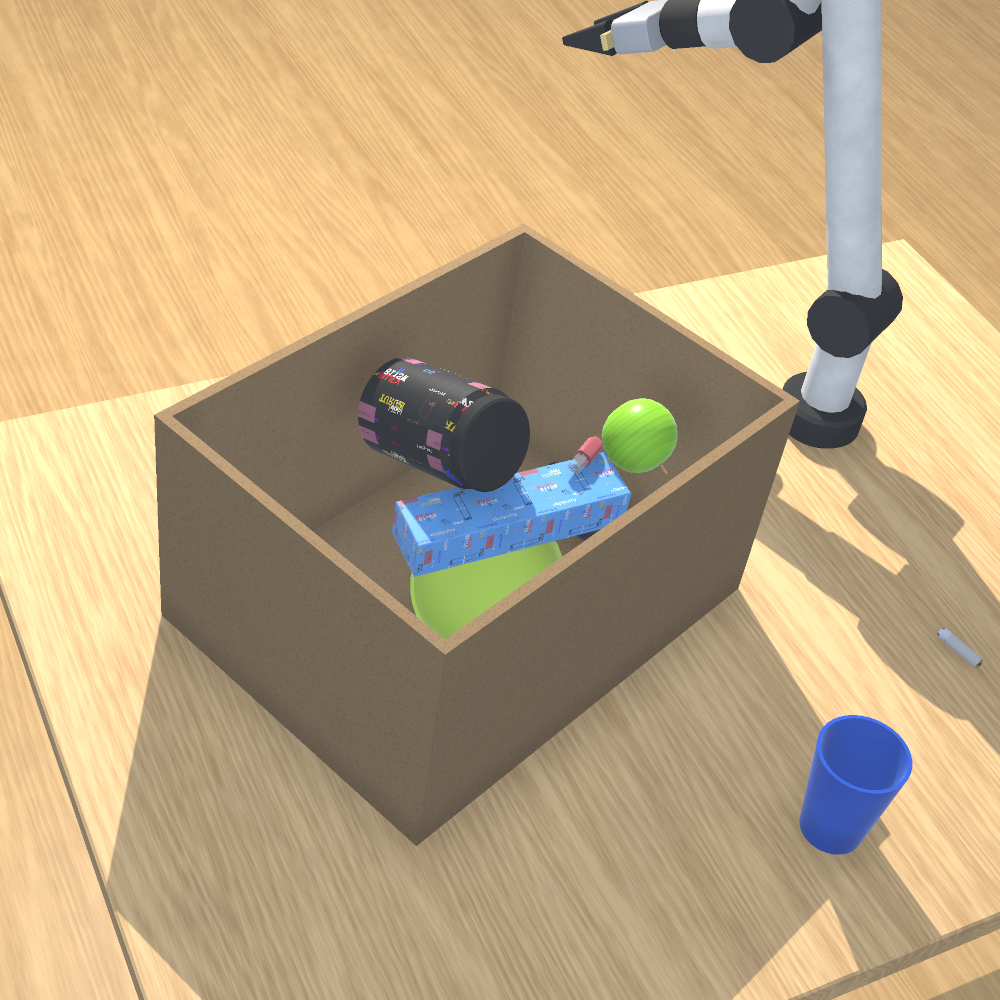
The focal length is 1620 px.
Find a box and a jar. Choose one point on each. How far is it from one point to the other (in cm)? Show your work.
Box: pixel (508, 515), depth ≈ 127.5 cm
Jar: pixel (444, 424), depth ≈ 124.2 cm
Difference in the image plane ≈ 8.6 cm
Depth difference = 127.5 − 124.2 = 3.3 cm
Total distance = √(difference in the image plane² + depth difference²) = √(8.6² + 3.3²) = 9.2 cm
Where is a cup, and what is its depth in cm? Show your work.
Position in the image: (861, 764)
Edges: (841, 854), (872, 718)
Apparent size = √((872 − 841)² + (854 − 718)²) = 139 px
Real size ≈ 10.8 cm
Depth = focal length × real size ÷ apparent size = 1620 × 10.8 ÷ 139 = 125.9 cm
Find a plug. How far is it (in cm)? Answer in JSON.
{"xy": [585, 454], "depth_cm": 130.9}
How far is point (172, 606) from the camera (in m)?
1.31
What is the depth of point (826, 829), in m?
1.22
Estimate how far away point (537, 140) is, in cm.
343.1
